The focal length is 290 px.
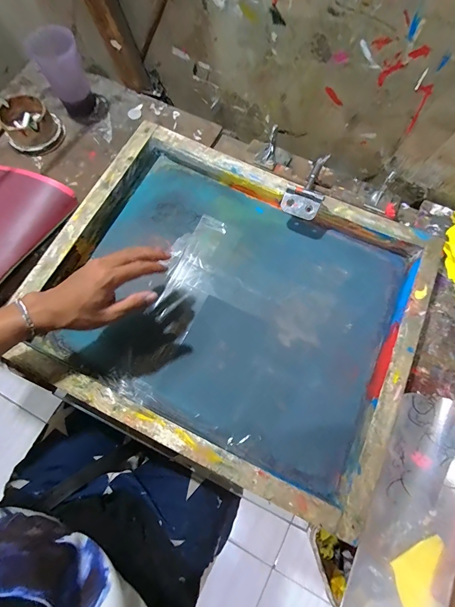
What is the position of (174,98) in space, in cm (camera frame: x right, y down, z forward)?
(-11.3, -43.5, 65.0)

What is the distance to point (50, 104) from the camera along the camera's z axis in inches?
23.09

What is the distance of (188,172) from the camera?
1.799 feet

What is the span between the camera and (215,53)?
20.96 inches

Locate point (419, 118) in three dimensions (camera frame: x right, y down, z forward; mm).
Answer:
(292, -278, 459)

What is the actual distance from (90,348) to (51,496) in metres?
0.225

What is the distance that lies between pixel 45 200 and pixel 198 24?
1.261ft

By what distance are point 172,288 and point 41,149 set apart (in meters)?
0.372

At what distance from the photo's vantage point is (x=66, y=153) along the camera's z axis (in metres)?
0.562

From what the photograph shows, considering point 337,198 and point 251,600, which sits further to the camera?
point 251,600

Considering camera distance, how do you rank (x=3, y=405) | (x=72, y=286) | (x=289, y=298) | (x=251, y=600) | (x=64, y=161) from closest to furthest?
(x=72, y=286)
(x=289, y=298)
(x=64, y=161)
(x=251, y=600)
(x=3, y=405)

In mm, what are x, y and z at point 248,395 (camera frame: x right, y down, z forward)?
(31, 136, 429)

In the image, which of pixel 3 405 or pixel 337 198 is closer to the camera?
pixel 337 198

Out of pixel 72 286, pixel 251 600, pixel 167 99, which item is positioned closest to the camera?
pixel 72 286

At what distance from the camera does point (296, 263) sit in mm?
502

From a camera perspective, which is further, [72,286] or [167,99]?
[167,99]

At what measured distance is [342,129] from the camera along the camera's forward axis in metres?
0.532

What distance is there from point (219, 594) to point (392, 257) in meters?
1.026

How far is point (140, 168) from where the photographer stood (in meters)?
0.536

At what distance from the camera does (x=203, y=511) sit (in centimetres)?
43.6

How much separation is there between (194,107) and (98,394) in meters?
0.607

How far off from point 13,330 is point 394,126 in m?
0.615

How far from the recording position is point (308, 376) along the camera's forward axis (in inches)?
17.24
